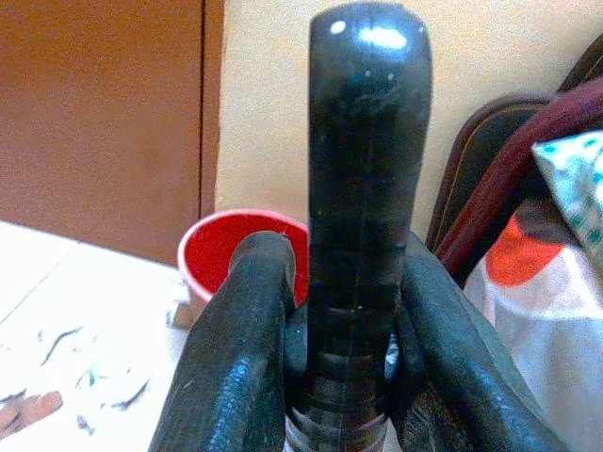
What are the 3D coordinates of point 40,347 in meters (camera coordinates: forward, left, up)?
(0.742, 0.522, -0.256)

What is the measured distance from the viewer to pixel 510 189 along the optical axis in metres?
0.514

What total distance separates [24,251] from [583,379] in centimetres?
110.1

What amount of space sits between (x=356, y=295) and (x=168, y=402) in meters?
0.032

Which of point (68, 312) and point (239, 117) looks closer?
point (239, 117)

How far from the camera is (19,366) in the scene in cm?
70.8

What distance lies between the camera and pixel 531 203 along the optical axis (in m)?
0.487

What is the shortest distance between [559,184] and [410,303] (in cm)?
47.4

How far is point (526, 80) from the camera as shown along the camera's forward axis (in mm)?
553

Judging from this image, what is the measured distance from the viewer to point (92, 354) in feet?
2.458

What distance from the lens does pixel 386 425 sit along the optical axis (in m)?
0.073

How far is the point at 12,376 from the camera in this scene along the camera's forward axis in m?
0.694

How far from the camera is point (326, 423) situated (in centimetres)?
6.8

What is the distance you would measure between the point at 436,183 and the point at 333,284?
67.1 cm

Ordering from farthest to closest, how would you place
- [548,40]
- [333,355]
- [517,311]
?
[548,40] > [517,311] > [333,355]

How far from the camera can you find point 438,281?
0.068 metres

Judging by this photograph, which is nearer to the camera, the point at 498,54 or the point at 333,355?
the point at 333,355

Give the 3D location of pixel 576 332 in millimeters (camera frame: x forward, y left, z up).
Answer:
(366, -269, -112)

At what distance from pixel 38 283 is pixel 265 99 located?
0.677 m

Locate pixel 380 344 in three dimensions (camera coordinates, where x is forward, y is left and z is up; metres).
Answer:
(0.062, -0.013, -0.020)

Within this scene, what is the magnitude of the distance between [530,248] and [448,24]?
1.086ft

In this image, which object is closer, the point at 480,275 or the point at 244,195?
the point at 480,275

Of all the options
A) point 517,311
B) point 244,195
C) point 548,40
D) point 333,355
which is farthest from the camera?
point 244,195
